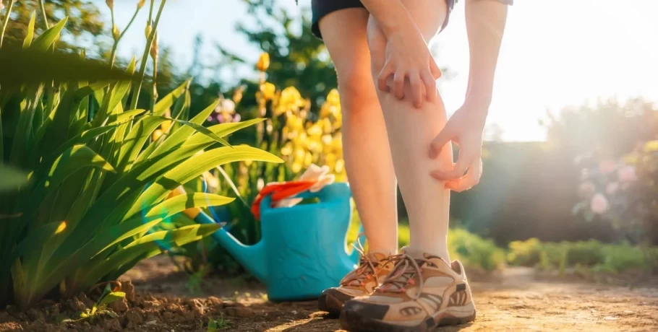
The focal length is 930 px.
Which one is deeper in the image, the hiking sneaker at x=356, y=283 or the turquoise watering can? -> The turquoise watering can is more distant.
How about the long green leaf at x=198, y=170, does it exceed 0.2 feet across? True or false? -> false
